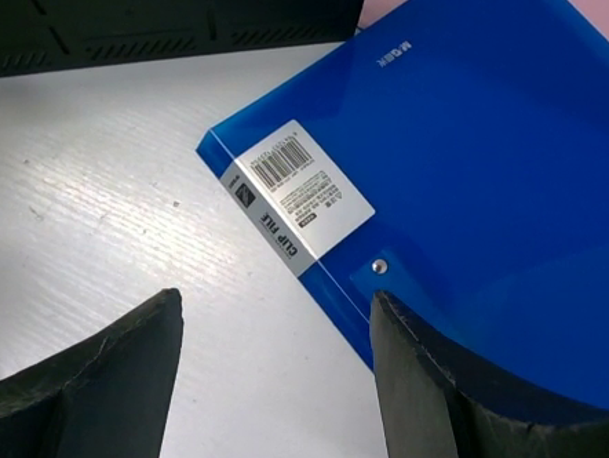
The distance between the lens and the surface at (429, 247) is 29.7 cm.
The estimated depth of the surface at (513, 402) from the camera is 7.3 cm.
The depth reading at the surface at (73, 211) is 29.4 cm.
